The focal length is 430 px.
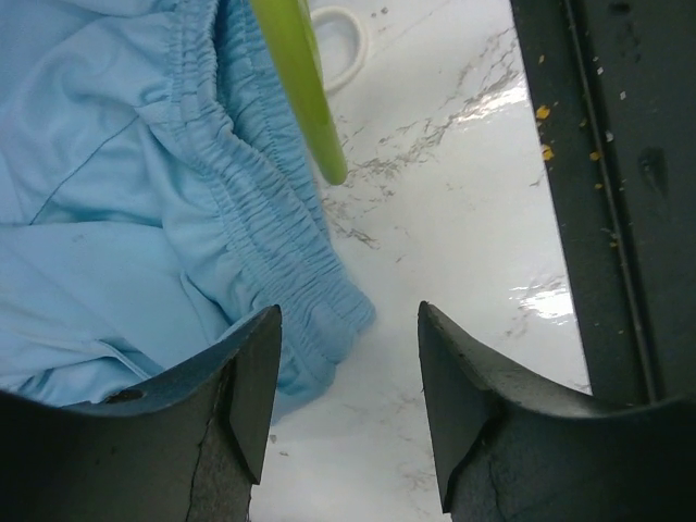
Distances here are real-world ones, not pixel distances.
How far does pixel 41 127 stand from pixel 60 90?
0.024m

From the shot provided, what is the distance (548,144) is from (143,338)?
9.01 inches

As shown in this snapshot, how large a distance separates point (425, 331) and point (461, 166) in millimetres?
115

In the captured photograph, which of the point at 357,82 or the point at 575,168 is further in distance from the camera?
the point at 357,82

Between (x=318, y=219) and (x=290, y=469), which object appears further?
(x=290, y=469)

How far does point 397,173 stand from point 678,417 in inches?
7.95

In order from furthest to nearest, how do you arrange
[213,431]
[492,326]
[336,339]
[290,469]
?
[290,469] > [492,326] > [336,339] > [213,431]

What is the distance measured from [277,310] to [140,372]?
0.500 feet

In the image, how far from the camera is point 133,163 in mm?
245

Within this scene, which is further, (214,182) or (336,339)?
(214,182)

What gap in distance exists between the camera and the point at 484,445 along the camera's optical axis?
0.074 metres

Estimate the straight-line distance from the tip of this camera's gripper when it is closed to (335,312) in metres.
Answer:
0.053

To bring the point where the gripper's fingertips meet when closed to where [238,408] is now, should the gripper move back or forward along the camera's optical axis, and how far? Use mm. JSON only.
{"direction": "back", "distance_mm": 57}

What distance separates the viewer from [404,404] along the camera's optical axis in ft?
0.783

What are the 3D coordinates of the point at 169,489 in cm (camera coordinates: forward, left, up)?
(6.3, 2.8, -3.4)

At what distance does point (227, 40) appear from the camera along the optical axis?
209mm

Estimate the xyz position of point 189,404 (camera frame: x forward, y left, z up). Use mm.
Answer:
(69, 27, -23)

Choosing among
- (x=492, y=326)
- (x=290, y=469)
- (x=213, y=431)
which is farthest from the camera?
(x=290, y=469)

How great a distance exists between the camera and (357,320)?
0.203m

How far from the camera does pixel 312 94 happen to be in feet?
0.436

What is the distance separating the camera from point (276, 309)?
0.140 m

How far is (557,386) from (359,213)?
0.166 metres

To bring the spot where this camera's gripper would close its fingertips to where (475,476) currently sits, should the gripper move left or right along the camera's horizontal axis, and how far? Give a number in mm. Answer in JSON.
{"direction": "right", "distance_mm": 25}

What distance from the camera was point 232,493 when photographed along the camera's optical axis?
0.088 m

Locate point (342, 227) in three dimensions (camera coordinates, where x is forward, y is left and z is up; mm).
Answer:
(239, 7, 19)

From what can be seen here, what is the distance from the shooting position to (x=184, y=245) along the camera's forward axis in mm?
228

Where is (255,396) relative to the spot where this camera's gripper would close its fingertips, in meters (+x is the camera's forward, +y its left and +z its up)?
(-0.042, 0.023, -0.015)
